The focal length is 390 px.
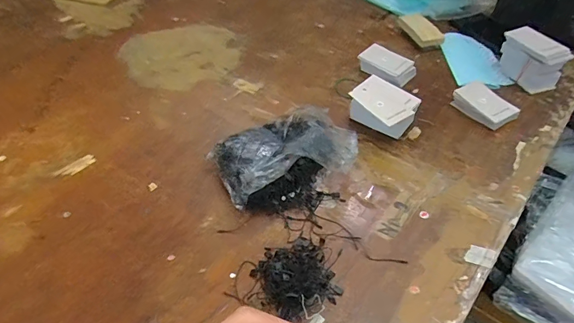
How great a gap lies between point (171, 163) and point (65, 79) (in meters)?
0.290

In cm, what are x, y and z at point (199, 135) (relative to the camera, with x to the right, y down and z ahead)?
(-12.9, -3.8, 56.6)

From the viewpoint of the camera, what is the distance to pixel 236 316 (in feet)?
0.792

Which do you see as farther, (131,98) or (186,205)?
(131,98)

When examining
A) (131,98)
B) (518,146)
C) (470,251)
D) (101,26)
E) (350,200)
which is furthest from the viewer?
(101,26)

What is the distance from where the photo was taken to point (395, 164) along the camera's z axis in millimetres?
518

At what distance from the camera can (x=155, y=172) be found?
51.4cm

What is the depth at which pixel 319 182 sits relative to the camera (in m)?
0.480

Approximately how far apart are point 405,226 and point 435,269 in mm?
60

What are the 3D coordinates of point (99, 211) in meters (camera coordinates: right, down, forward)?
(-0.229, 0.061, 0.472)

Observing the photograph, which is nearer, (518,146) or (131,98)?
(518,146)

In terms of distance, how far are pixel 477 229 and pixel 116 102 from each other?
0.546 meters

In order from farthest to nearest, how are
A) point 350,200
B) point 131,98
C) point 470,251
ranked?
point 131,98, point 350,200, point 470,251

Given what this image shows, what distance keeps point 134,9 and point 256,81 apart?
14.43 inches

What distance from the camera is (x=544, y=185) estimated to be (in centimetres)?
91.0

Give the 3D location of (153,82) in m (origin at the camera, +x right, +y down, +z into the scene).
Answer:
(-0.223, -0.132, 0.642)

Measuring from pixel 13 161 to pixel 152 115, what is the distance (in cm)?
19.5

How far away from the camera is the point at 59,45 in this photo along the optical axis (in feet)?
2.376

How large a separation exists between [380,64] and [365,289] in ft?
1.265

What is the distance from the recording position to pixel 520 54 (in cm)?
61.9

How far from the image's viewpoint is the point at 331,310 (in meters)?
0.383

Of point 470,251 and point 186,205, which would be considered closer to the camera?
point 470,251

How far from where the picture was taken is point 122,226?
0.454 metres
